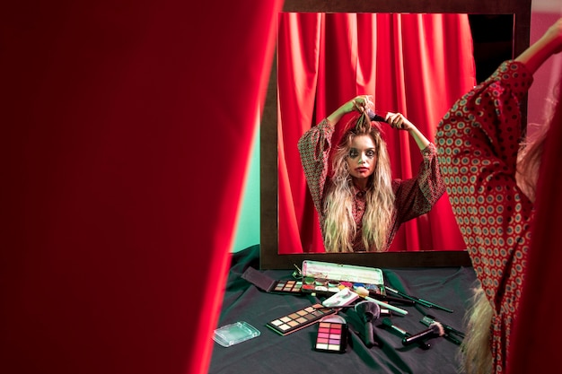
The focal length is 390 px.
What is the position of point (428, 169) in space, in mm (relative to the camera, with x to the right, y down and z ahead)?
(583, -71, 1524)

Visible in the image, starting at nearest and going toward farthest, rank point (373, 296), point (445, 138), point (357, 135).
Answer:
point (445, 138) → point (373, 296) → point (357, 135)

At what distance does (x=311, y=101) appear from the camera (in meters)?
1.56

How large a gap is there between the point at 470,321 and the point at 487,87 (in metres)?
0.50

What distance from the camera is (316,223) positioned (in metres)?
1.58

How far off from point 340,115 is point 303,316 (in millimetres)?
804

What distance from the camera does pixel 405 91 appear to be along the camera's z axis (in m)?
1.57

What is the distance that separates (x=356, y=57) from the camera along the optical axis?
1.56m

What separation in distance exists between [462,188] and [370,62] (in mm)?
987

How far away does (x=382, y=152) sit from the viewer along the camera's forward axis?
1.55 metres

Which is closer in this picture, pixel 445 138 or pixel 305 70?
pixel 445 138

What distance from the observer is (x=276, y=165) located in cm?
157

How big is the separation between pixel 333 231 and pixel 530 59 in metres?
1.00

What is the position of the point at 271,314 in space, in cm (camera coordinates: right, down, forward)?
(-3, 39, 117)

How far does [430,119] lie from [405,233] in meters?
0.48

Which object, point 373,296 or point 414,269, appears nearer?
point 373,296

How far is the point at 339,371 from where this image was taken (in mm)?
881

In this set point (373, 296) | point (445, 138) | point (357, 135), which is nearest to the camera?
point (445, 138)

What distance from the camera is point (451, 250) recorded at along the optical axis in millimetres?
1635

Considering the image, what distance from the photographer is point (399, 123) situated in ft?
5.11

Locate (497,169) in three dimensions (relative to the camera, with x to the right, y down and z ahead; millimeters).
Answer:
(368, -29, 656)

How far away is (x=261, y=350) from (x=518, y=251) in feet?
2.13
